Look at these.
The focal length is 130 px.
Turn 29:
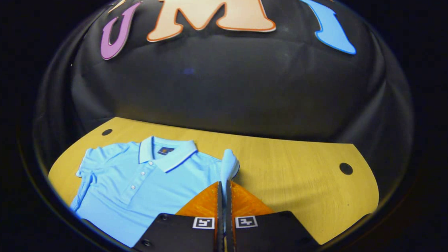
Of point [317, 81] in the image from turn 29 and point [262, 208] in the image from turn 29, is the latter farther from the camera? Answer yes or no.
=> no
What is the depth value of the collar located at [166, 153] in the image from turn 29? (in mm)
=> 312 millimeters
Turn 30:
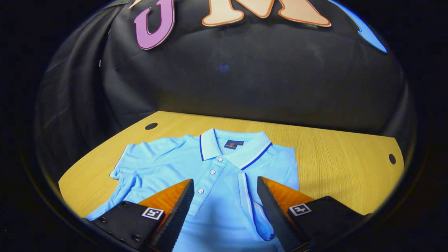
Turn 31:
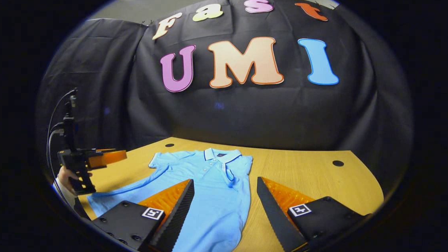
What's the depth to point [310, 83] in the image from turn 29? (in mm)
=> 267 millimeters
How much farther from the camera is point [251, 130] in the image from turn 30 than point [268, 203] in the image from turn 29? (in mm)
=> 175 millimeters
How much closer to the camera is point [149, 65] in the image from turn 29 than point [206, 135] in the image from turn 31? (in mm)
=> 422 millimeters
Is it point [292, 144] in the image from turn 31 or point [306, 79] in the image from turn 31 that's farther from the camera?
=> point [292, 144] in the image from turn 31
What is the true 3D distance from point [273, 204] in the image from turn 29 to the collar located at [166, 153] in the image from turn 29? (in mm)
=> 290 millimeters
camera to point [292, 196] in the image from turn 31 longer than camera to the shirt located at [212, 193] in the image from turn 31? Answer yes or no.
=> no
